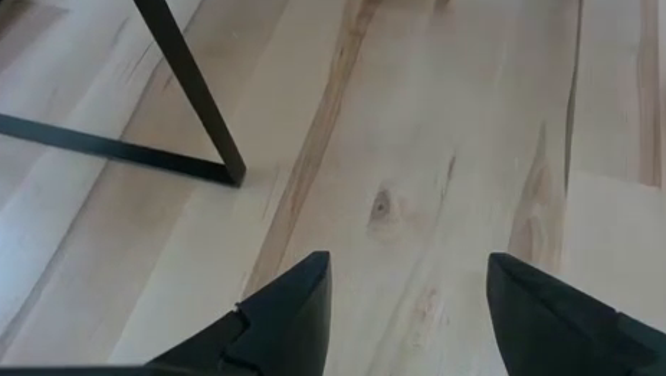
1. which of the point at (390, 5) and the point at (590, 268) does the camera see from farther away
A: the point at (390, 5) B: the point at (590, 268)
A
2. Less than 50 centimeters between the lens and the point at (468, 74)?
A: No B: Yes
B
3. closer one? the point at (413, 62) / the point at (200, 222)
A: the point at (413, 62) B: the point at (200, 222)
B
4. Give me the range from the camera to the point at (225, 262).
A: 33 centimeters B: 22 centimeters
B
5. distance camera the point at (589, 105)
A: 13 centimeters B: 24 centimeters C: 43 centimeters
B
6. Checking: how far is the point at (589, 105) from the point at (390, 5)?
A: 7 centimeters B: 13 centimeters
B
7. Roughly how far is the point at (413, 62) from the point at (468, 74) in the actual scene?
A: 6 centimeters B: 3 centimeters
B
